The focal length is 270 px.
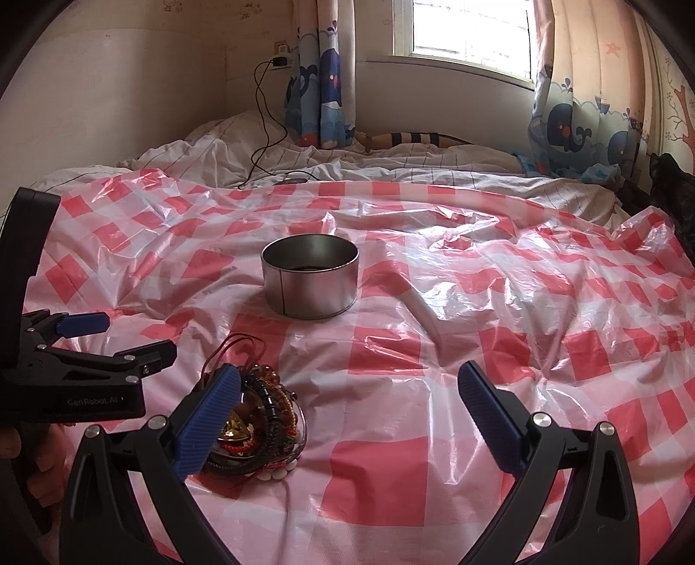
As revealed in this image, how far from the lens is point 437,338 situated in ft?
0.726

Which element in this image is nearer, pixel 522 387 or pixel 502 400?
pixel 502 400

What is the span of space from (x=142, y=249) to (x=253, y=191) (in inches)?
12.64

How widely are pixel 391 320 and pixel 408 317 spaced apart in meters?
0.017

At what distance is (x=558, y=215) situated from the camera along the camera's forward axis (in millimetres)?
477

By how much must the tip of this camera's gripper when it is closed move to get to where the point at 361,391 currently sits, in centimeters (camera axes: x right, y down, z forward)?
(0.8, 3.3, 5.0)

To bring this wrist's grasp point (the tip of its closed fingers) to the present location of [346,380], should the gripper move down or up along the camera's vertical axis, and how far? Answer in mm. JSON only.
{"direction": "down", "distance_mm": 27}

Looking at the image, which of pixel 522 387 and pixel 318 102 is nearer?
pixel 522 387

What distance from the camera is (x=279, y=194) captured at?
1.818 ft

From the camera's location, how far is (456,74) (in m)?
0.757

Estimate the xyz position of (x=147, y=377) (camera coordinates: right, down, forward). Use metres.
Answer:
(-0.174, 0.074, 0.174)

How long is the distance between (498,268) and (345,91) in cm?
85.6

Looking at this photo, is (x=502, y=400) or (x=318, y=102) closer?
(x=502, y=400)

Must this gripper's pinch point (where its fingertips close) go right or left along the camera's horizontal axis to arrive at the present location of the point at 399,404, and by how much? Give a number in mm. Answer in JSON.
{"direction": "right", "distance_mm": 33}

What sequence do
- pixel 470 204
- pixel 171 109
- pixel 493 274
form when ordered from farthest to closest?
1. pixel 171 109
2. pixel 470 204
3. pixel 493 274

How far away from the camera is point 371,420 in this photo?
0.520 feet

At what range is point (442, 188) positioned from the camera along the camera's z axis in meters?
0.502

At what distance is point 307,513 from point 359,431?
2.48 inches

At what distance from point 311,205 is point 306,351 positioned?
0.330m

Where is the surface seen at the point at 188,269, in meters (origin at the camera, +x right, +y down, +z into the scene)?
(-0.204, -0.029, 0.296)

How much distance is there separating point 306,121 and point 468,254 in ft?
2.411

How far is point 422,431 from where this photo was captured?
141 millimetres

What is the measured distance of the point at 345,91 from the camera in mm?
762

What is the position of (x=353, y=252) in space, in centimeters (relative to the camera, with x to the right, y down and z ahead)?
(0.5, -4.1, 28.2)

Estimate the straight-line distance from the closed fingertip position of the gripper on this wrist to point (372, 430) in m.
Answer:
0.057

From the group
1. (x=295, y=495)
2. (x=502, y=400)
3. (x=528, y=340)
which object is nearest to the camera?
(x=502, y=400)

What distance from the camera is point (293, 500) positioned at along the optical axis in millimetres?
113
